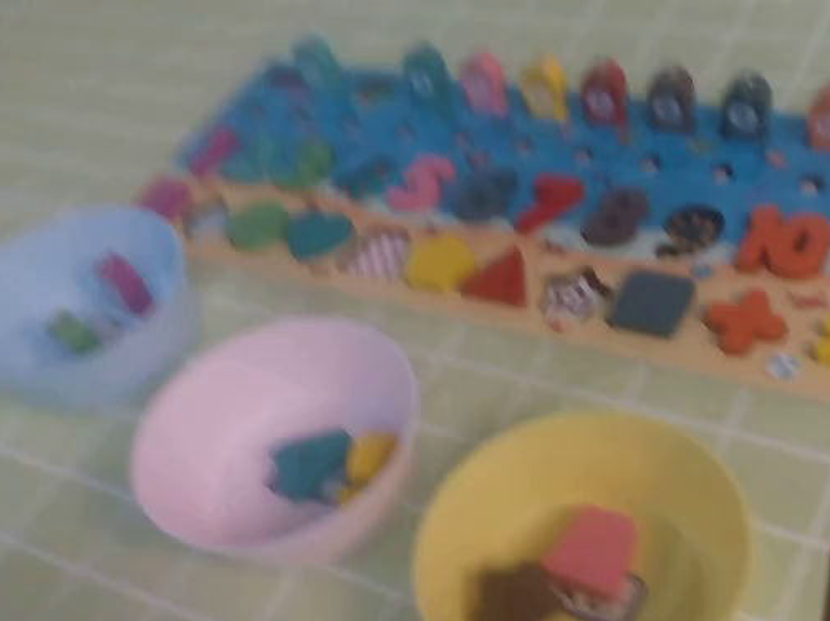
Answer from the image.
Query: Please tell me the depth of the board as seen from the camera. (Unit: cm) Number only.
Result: 46.6
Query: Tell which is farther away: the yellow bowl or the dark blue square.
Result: dark blue square
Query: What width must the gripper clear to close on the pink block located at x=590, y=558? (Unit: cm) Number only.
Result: 2.9
